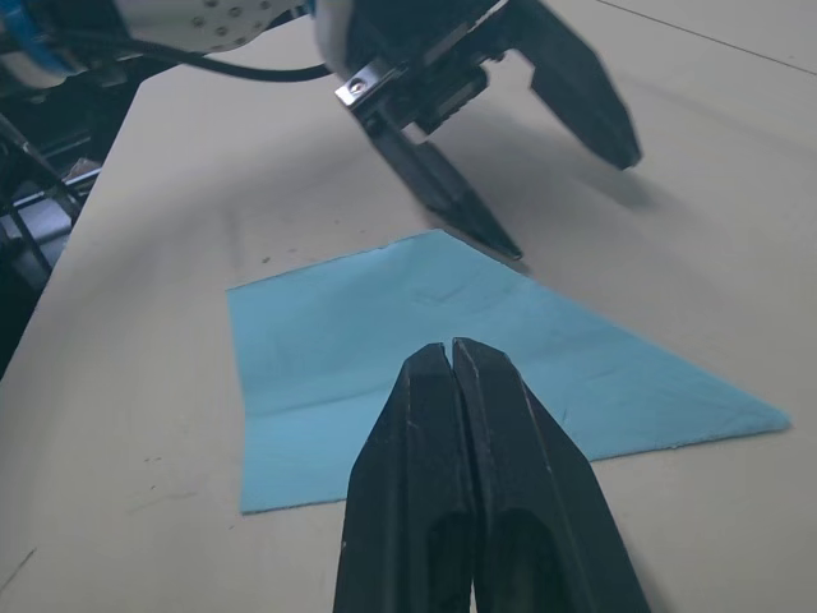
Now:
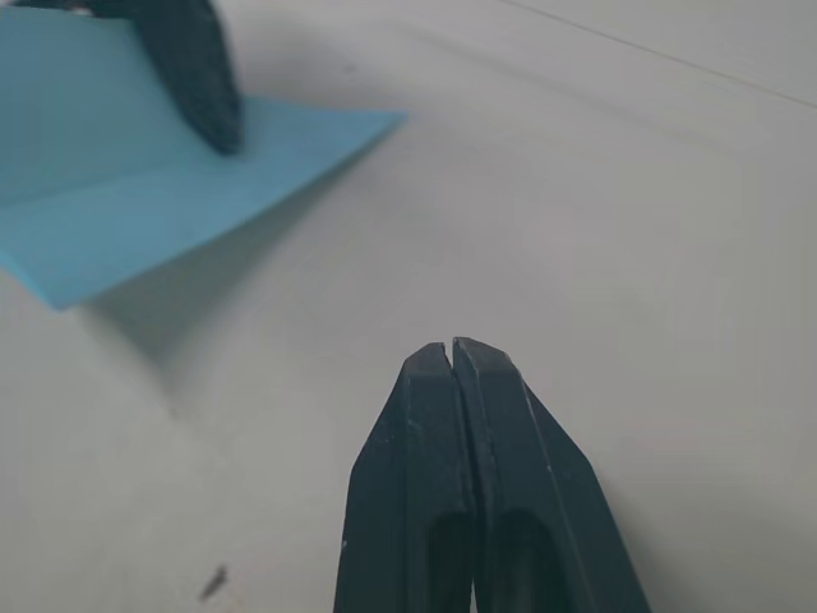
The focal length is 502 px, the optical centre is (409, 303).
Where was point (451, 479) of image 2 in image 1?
on the gripper
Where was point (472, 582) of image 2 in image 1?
on the gripper
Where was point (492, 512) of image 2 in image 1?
on the gripper
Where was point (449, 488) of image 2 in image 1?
on the gripper
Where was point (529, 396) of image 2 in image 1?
on the gripper
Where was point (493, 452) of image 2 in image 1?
on the gripper
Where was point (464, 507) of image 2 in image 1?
on the gripper
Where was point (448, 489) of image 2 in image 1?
on the gripper
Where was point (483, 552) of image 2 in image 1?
on the gripper
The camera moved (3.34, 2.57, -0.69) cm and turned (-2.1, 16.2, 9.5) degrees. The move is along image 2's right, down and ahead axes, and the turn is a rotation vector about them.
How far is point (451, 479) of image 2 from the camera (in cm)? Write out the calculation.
Match in image 1: it moves with the camera, so can't triangulate
Estimated depth ~ 6.1 cm
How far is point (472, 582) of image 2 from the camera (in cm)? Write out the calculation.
Match in image 1: it moves with the camera, so can't triangulate
Estimated depth ~ 6.1 cm
